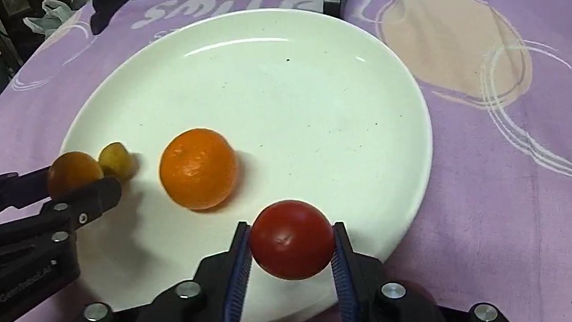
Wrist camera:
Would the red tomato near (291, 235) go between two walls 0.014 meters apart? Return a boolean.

false

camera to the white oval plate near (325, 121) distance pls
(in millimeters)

Measured from the camera, the white oval plate near (325, 121) is 209 millimeters away.

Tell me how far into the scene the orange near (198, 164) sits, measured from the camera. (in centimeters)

The orange near (198, 164) has a depth from the camera of 16 centimeters.

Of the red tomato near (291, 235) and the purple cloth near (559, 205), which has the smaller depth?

Of the red tomato near (291, 235) and the purple cloth near (559, 205), nearest the camera position is the red tomato.

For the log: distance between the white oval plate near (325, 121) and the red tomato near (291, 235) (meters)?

Measured point to point, the white oval plate near (325, 121) and the red tomato near (291, 235) are 0.12 meters apart.

